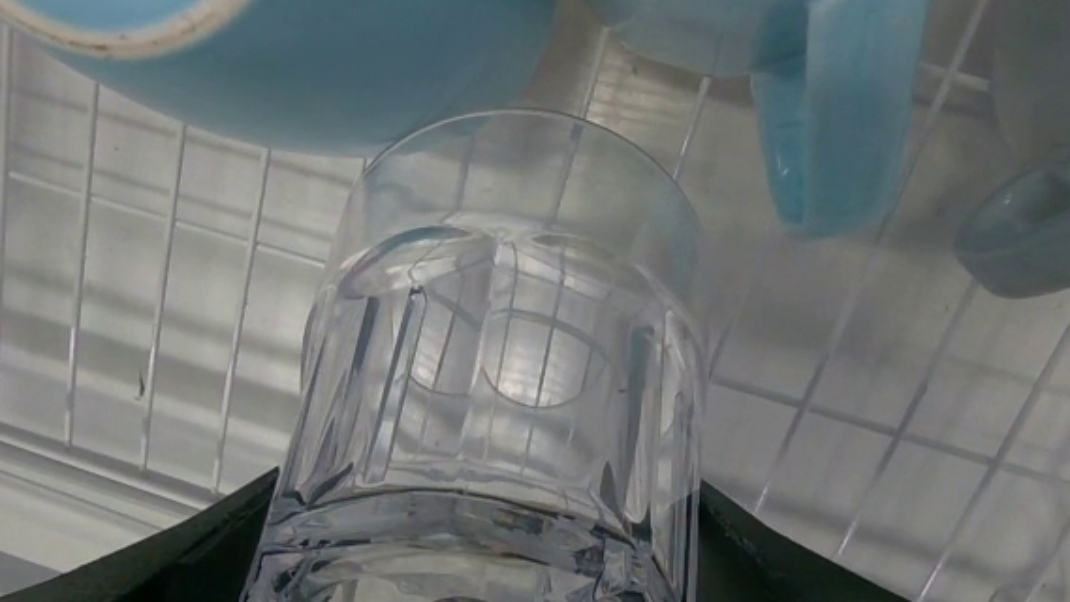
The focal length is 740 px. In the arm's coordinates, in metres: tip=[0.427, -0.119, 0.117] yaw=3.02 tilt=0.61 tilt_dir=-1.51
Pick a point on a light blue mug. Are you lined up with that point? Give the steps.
Light blue mug: pixel (298, 44)
Where the gripper would land, going straight down: (488, 483)
Offset right in the image ≈ -0.021 m
Offset up in the image ≈ 0.077 m
Image right, in the arm's axes = (cos(yaw), sin(yaw)) = (cos(3.02), sin(3.02)) = (-0.993, 0.121)
Image up, in the arm's axes = (-sin(yaw), cos(yaw)) = (-0.121, -0.993)
Move = offset right × image right + offset up × image up = -0.021 × (-0.993, 0.121) + 0.077 × (-0.121, -0.993) = (0.012, -0.079) m
New position = tip + move = (0.427, -0.119) + (0.012, -0.079) = (0.439, -0.198) m
Distance to move = √(0.012² + (-0.079)²) = 0.080 m
Lined up (within 0.02 m)? 0.080 ≥ 0.02, so no
